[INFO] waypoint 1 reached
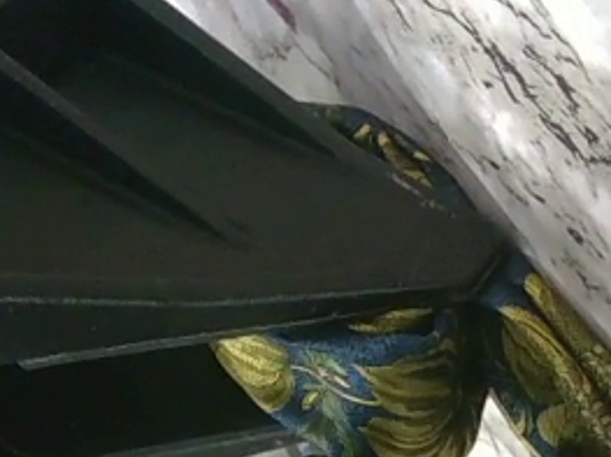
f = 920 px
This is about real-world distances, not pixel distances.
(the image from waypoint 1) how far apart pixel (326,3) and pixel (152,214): The estimated distance from pixel (152,214) to pixel (326,3) is 5.6 centimetres.
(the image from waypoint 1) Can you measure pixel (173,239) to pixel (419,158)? Taking depth into account, pixel (173,239) and pixel (419,158) are 4.1 centimetres apart.
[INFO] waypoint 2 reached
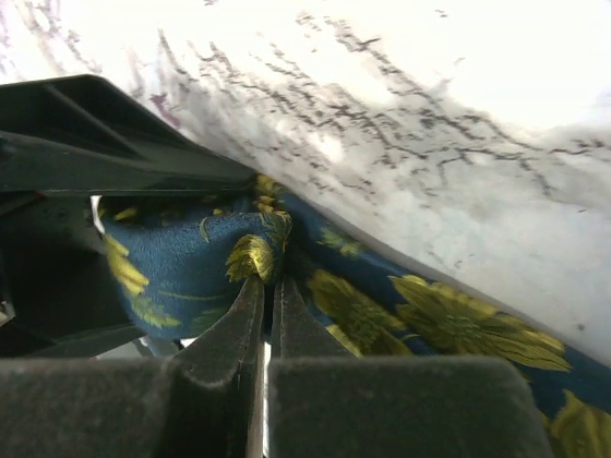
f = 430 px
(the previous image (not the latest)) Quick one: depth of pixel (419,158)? The distance between the lens and pixel (419,158) is 14.9 centimetres.
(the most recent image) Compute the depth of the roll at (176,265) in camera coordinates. Relative to the camera, the roll at (176,265) sits at a depth of 13.2 centimetres.
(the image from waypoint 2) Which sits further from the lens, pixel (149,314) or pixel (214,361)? Of pixel (214,361) and pixel (149,314), the one farther from the camera is pixel (149,314).
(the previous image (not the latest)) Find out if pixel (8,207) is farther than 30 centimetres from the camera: no
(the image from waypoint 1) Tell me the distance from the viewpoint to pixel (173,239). Looking through the camera, pixel (173,239) is about 13.4 centimetres away.
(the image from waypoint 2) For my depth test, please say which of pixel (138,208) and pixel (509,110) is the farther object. From the camera's viewpoint, the farther of pixel (138,208) and pixel (509,110) is pixel (138,208).
